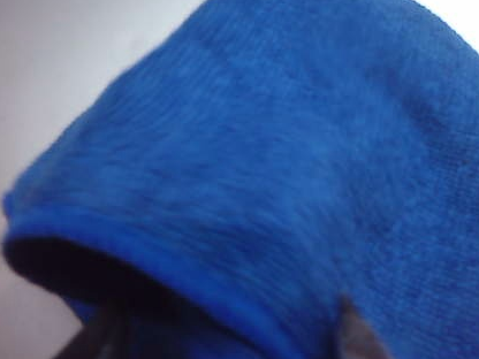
After rotating the image 180 degrees, does the rag at pixel <365, 175> appear to the left of the lid at pixel <78, 1>?
A: no
B: yes
-> B
Cropping steadily from the right border, which object starts losing pixels first: the rag at pixel <365, 175> or the lid at pixel <78, 1>?
A: the rag
B: the lid
-> A
If this were one lens of a stereo pair, which would show the smaller disparity between left and right images: the lid at pixel <78, 1> or the rag at pixel <365, 175>?
A: the rag
B: the lid
-> B
